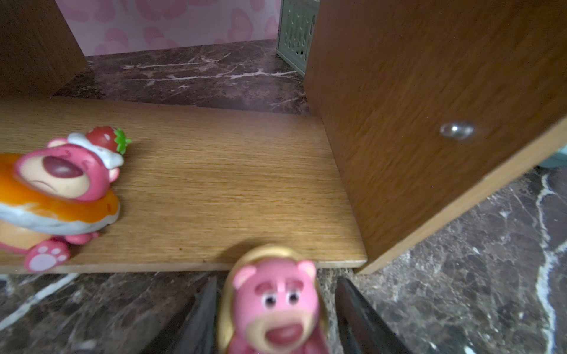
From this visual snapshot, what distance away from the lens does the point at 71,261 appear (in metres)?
0.106

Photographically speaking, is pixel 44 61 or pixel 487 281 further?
pixel 44 61

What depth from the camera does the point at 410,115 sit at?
3.77 inches

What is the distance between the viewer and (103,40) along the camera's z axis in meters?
0.310

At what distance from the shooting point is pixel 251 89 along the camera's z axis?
0.913 ft

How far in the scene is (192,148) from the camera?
0.169 meters

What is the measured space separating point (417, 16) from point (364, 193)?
3.57 inches

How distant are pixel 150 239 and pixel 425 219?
14.5 centimetres

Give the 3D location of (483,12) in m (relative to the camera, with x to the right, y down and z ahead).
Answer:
(0.069, -0.052, 0.067)

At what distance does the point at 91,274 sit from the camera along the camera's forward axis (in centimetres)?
12.2

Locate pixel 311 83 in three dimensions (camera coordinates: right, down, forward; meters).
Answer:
(0.045, -0.111, 0.254)

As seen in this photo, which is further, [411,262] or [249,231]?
[411,262]

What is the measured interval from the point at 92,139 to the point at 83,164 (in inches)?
0.60

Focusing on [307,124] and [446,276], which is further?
[307,124]

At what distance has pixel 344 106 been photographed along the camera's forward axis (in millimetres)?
165

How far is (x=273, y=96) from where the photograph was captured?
27.4 cm

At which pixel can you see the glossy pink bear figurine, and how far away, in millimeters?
[275,309], 74 millimeters

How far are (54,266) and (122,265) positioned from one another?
1.06 inches
